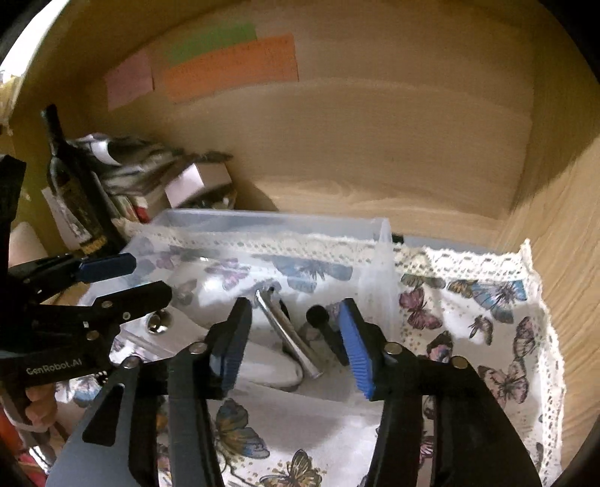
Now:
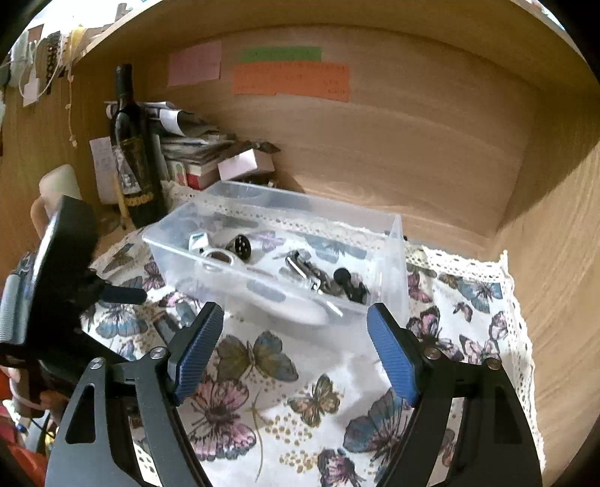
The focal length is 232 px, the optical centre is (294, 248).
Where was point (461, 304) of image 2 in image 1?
[479, 319]
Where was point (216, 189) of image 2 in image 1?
[164, 221]
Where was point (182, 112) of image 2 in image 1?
[114, 140]
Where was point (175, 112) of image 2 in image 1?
[105, 143]
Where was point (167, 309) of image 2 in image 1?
hidden
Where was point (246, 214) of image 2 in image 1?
[202, 243]
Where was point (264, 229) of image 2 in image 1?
[226, 257]
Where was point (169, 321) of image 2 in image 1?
hidden
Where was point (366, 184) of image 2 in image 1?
[343, 178]
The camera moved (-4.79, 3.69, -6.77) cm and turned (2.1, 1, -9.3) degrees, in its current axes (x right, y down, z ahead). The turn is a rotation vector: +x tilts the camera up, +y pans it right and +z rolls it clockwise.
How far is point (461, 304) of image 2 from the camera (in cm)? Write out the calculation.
Match in image 1: (479, 319)
Lens distortion: too large to triangulate
Depth by eye ~ 24.3 cm
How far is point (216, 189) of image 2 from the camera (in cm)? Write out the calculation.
Match in image 1: (164, 221)
Lens distortion: too large to triangulate
Depth by eye ~ 31.2 cm
